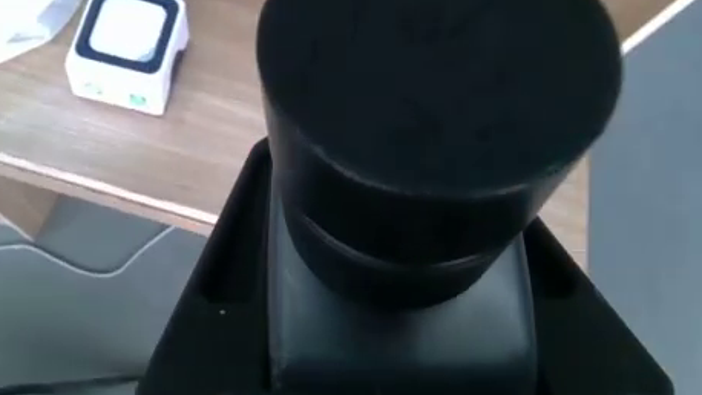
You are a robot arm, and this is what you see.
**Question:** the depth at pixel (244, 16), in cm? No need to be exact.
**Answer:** 53

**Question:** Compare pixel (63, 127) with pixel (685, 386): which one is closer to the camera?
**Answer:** pixel (63, 127)

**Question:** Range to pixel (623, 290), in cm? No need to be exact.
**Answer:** 135

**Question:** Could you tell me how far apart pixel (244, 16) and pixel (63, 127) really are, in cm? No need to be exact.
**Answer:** 22

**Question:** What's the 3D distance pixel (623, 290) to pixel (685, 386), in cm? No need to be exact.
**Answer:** 28

